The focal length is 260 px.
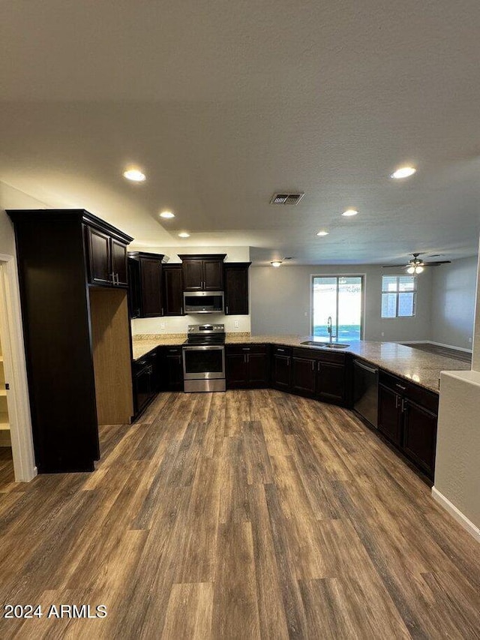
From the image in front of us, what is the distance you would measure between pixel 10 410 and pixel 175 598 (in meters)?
2.13

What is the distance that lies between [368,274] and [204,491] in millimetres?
8652

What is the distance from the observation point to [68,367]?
101 inches

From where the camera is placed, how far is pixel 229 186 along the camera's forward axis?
2.38 m

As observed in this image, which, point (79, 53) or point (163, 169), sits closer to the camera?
point (79, 53)

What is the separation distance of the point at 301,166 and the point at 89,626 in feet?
10.1

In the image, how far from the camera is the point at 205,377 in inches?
190

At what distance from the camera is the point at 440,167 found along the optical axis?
207cm

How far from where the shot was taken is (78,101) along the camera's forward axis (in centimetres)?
133

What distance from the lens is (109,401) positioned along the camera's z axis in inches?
143

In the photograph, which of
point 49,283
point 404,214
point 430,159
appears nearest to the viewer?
point 430,159

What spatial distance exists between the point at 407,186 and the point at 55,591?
3.93 meters

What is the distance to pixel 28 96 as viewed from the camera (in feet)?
4.25

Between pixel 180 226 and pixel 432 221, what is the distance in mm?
3502

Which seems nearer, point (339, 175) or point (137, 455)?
point (339, 175)

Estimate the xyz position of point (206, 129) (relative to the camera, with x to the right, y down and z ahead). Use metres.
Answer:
(-0.20, -1.13, 1.58)

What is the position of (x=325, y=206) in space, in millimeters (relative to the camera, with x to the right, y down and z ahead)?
(957, -1261, 2947)

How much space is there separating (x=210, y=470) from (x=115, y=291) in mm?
2492

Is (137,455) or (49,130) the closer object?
(49,130)

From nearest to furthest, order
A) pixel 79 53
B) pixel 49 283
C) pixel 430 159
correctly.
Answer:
pixel 79 53 → pixel 430 159 → pixel 49 283

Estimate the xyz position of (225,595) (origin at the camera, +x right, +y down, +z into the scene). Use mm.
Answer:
(-82, 1541, 1481)

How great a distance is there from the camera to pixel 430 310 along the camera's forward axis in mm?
9250

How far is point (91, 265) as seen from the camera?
2.60 metres
